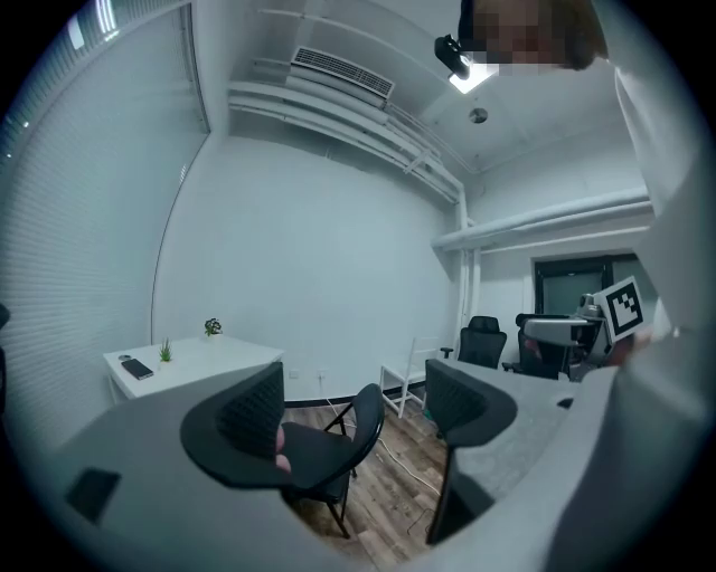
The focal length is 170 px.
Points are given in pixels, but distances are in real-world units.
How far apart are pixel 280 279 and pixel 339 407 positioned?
55.88 inches

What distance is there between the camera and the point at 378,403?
21.09 inches

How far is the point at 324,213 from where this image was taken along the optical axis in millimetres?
1607

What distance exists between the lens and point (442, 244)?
2115 millimetres

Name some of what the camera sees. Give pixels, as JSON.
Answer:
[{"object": "chair", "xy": [326, 454]}]

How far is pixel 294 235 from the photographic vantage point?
4.839 ft

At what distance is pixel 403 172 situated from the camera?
211.1 cm

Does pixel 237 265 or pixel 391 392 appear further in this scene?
pixel 391 392

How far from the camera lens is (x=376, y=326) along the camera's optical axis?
1.807 meters

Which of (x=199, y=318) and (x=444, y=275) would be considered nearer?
(x=199, y=318)

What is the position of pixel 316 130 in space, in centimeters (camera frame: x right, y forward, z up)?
(-39.6, 132.9, 155.5)

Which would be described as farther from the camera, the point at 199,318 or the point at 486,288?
the point at 486,288

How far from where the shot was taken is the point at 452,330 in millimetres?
2225

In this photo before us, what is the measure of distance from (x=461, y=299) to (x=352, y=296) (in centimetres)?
146.5

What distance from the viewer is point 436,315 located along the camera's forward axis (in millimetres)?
2243

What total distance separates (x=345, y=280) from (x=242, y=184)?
1.371 m

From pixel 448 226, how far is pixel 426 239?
0.628m

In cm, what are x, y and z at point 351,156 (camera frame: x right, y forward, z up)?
(-4.2, 176.7, 154.3)
